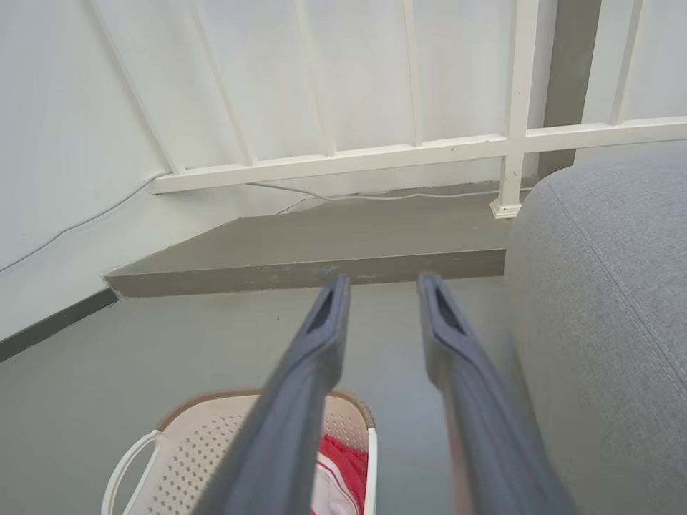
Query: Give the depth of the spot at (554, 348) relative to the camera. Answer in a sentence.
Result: The scene depth at the spot at (554, 348) is 0.308m.
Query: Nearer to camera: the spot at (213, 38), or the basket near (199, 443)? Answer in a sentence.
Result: Depth-wise, of the spot at (213, 38) and the basket near (199, 443), the nearer is the basket near (199, 443).
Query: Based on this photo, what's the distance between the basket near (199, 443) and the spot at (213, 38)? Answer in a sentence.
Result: The basket near (199, 443) and the spot at (213, 38) are 0.707m apart.
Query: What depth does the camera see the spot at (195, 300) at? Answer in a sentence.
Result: The distance between the lens and the spot at (195, 300) is 0.876m.
